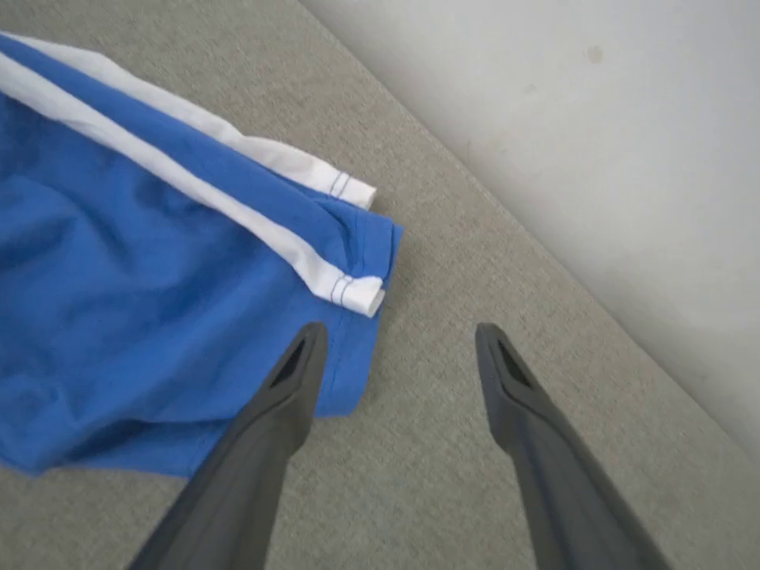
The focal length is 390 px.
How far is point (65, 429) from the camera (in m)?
0.138
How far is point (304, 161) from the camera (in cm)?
21.4
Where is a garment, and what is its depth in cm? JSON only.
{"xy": [96, 278], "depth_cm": 15.6}
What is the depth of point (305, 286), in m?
0.191
